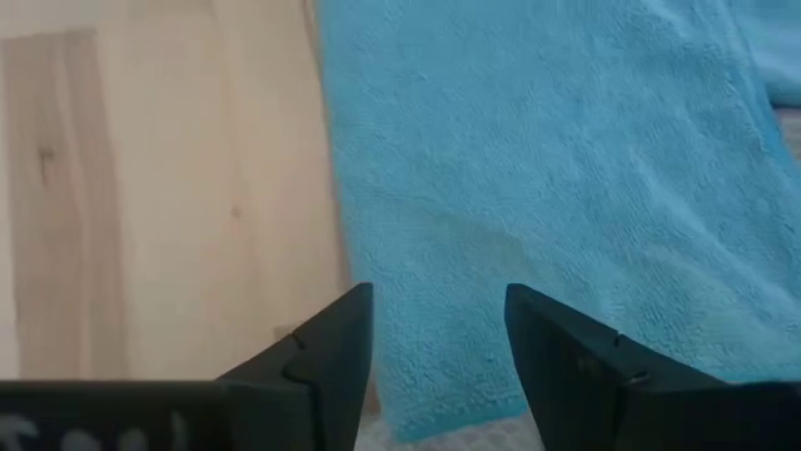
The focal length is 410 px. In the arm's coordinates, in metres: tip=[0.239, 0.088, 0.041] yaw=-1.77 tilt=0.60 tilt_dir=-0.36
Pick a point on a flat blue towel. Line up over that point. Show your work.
Flat blue towel: pixel (551, 177)
Going straight down, the gripper lands at: (416, 304)
Offset right in the image: about 0.057 m
Offset up in the image: about 0.052 m
Image right, in the arm's axes = (cos(yaw), sin(yaw)) = (cos(-1.77), sin(-1.77)) = (-0.198, -0.980)
Image up, in the arm's axes = (-sin(yaw), cos(yaw)) = (0.980, -0.198)
Move = offset right * image right + offset up * image up = 0.057 * (-0.198, -0.980) + 0.052 * (0.980, -0.198) = (0.040, -0.066) m
New position = tip + move = (0.239, 0.088) + (0.040, -0.066) = (0.279, 0.022) m
Distance to move = sqrt(0.040^2 + (-0.066)^2) = 0.077 m
Already lined up (within 0.02 m)? 0.077 >= 0.02, so no
